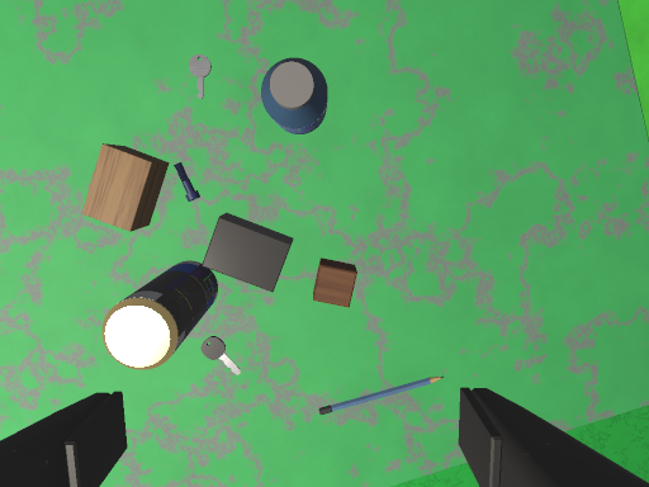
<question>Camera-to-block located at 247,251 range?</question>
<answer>0.401 m</answer>
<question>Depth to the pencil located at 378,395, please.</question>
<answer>0.456 m</answer>
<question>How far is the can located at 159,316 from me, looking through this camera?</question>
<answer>0.308 m</answer>
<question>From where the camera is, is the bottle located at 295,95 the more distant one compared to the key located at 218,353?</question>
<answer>No</answer>
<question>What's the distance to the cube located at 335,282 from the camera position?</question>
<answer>0.408 m</answer>
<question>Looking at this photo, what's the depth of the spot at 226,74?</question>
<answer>0.410 m</answer>
